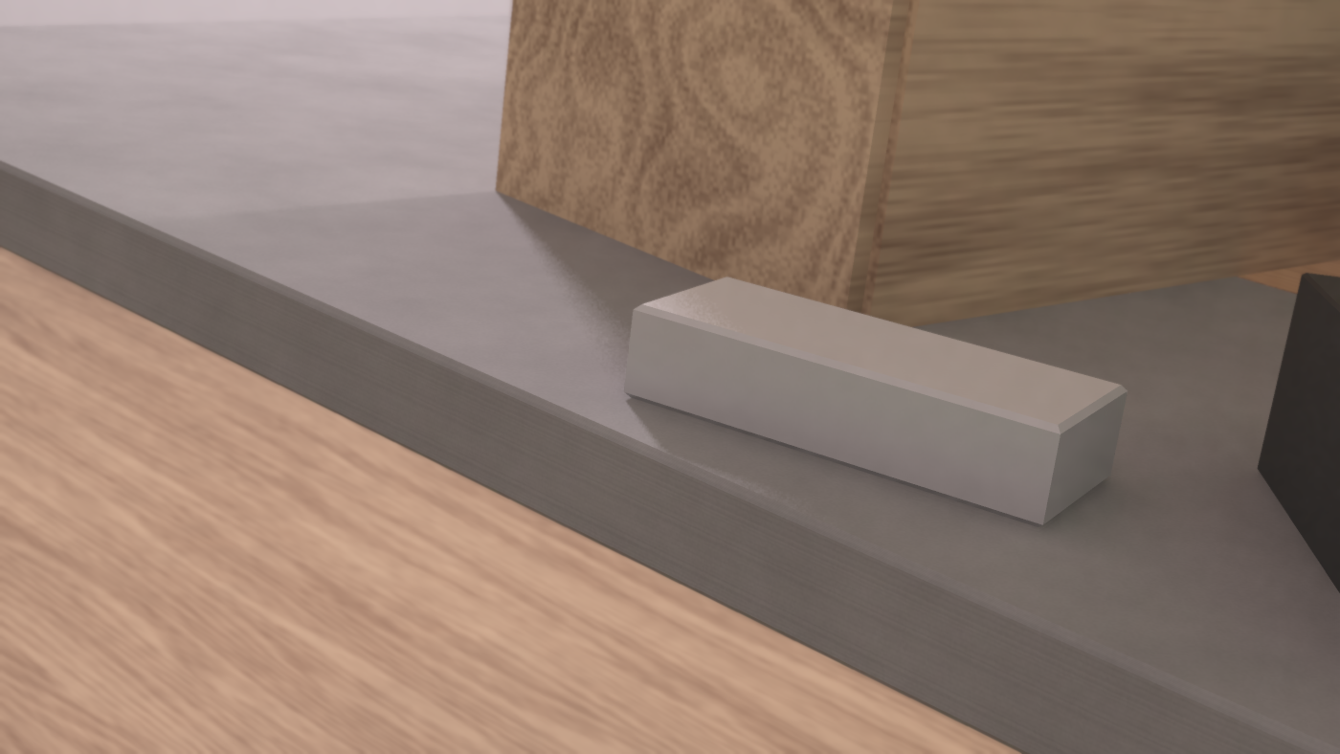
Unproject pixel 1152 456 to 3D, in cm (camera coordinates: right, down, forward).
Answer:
(12.1, 2.0, 47.5)

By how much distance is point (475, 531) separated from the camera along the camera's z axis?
2.395 meters

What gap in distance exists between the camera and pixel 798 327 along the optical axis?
1.511ft

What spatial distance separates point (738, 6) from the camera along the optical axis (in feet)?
1.848

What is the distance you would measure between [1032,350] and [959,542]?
16.0 centimetres

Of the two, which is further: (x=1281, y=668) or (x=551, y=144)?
(x=551, y=144)

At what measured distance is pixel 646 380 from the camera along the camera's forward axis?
18.35 inches

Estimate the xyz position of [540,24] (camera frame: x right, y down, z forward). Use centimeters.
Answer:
(-4.4, -11.8, 63.6)

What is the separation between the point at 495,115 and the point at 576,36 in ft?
0.595

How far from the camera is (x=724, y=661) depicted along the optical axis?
2131 mm

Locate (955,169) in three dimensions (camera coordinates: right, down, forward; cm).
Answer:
(8.3, -6.0, 55.2)

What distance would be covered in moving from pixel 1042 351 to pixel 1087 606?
18.2 centimetres

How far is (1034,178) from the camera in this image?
57.8 centimetres

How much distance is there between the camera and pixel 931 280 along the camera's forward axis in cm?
56.1

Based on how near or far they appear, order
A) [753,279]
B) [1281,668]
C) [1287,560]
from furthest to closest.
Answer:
[753,279] → [1287,560] → [1281,668]

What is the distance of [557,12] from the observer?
62.8 cm

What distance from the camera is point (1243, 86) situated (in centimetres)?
63.9

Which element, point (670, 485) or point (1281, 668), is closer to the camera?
point (1281, 668)

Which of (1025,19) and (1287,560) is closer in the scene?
(1287,560)

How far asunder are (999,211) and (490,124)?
0.899 ft

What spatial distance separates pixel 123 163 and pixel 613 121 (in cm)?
16.9

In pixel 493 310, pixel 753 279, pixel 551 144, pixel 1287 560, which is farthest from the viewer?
pixel 551 144

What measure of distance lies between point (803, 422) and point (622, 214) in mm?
188
